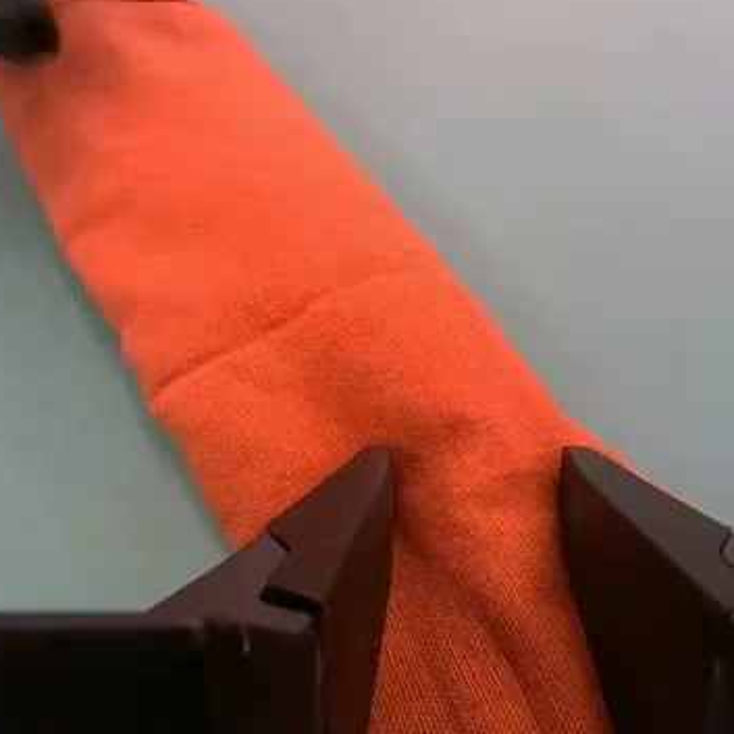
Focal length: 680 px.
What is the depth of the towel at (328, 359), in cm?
13.1
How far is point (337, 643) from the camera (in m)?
0.066
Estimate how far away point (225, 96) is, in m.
0.157
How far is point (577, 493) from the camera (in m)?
0.093
